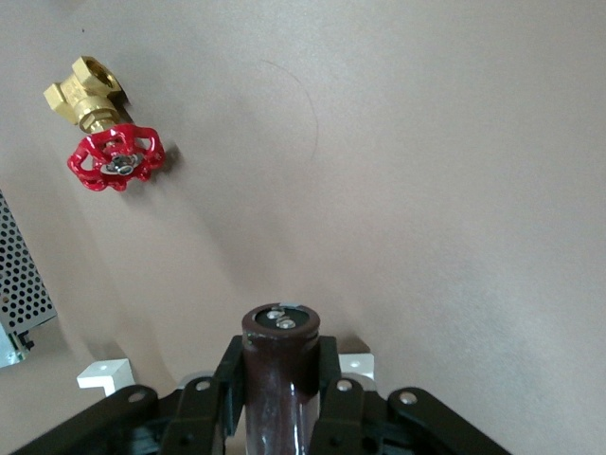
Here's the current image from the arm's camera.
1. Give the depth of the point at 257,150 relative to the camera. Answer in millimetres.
~226 mm.
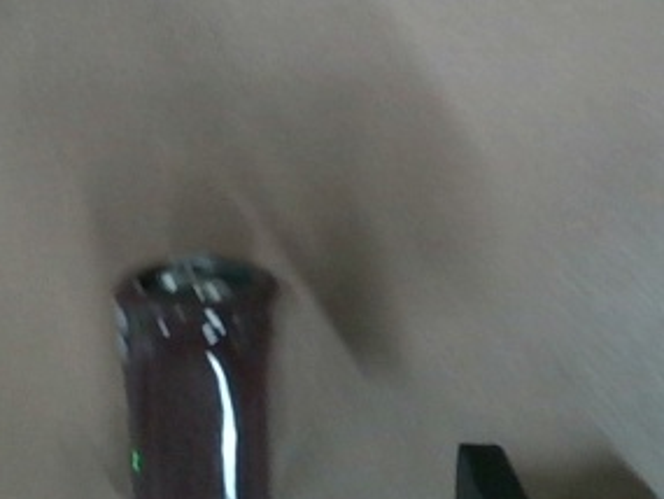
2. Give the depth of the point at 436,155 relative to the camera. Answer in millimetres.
~172 mm.
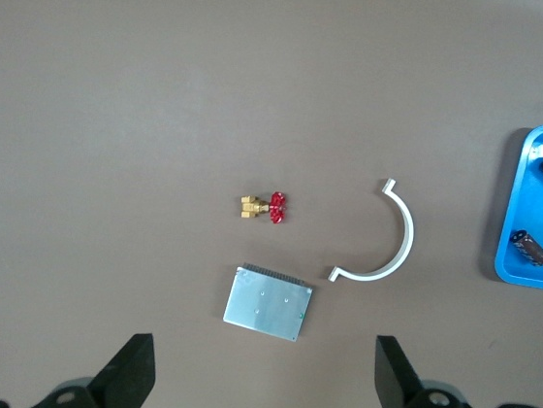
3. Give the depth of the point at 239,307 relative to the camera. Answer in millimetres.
~632 mm.
